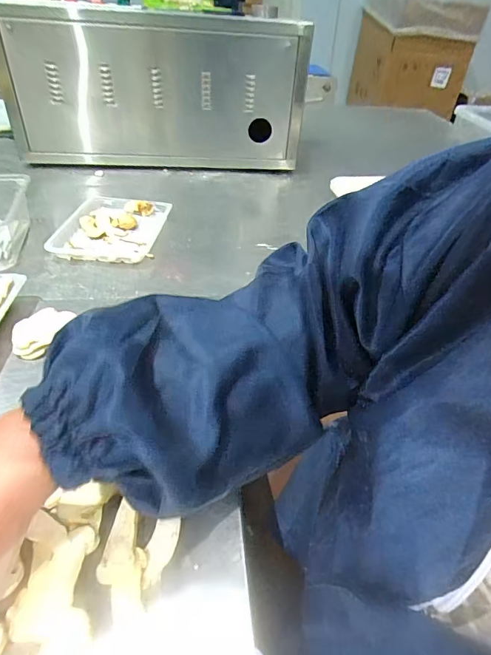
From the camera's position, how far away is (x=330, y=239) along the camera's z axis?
0.272 m

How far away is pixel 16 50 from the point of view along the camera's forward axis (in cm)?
66.8

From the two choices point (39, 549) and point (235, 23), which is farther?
point (235, 23)

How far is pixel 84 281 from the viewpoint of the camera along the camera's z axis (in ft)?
1.698

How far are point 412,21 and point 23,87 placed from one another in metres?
1.794

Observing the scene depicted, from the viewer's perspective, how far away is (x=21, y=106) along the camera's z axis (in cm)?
72.6

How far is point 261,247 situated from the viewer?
0.613m

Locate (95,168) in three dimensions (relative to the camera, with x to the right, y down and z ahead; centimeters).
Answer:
(-28.9, -30.8, 79.7)

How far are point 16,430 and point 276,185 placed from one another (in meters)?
0.736

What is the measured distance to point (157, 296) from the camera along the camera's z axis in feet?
0.892

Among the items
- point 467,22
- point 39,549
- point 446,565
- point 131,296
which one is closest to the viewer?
point 446,565

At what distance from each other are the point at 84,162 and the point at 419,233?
2.423ft

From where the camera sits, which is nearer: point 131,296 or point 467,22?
point 131,296

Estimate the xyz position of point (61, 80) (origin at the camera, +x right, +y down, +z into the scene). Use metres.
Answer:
(-0.316, -0.426, 0.706)

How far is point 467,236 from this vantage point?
204 mm

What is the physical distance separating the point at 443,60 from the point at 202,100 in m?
1.909

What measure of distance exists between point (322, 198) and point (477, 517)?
695 millimetres

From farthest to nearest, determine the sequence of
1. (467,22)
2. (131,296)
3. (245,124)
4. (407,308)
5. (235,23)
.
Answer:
(467,22)
(245,124)
(235,23)
(131,296)
(407,308)

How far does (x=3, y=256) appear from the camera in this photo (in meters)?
0.530

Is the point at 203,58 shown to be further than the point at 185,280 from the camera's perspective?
Yes

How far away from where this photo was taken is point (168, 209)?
25.62 inches

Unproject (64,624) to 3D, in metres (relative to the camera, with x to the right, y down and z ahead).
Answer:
(-0.102, 0.167, 0.243)

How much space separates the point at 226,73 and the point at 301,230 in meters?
0.324
